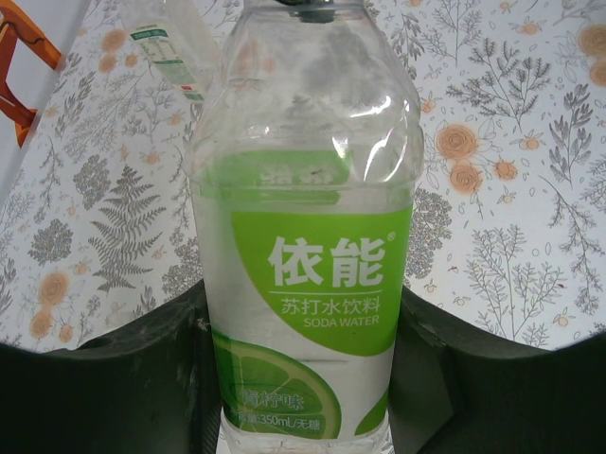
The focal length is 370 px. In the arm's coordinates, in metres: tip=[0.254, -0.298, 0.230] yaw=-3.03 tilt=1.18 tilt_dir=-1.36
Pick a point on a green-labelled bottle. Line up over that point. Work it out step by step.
Green-labelled bottle: pixel (312, 265)
Going straight down, the gripper lands at: (302, 274)
Gap right in the image ≈ 0.018 m
Gap up in the image ≈ -0.009 m (measured parallel to the ground, though from here the point appears above the landing spot)
Image right, in the arm's axes = (cos(yaw), sin(yaw)) = (cos(-3.03), sin(-3.03)) = (-0.994, -0.111)
Image up, in the arm's axes = (-sin(yaw), cos(yaw)) = (0.111, -0.994)
Move = gap right * image right + gap up * image up = 0.018 * (-0.994, -0.111) + (-0.009) * (0.111, -0.994) = (-0.019, 0.007) m
Goal = tip + move = (0.254, -0.298) + (-0.019, 0.007) = (0.235, -0.291) m
Distance to move = sqrt((-0.019)^2 + 0.007^2) = 0.02025 m
Lined up to begin with (within 0.02 m)? 0.02025 >= 0.02, so no
